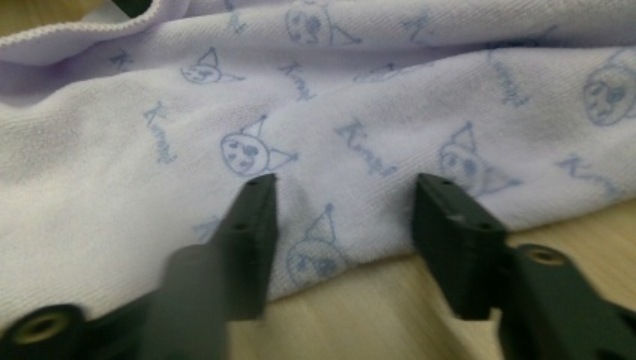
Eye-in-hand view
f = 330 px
The camera is separated from pixel [371, 341] by 10.4 centimeters.
Seen from the camera, pixel [203, 18] lies at a depth of 14.4 centimeters.
The distance from the camera to pixel [596, 84] is 10.2 centimeters.
Of pixel [555, 180] and pixel [201, 86], the lower depth value goes to pixel [555, 180].
The distance from the camera to pixel [527, 110] comes out to 10.4 centimeters.
The z-distance from the camera to pixel [419, 251] is 9.1 centimeters.
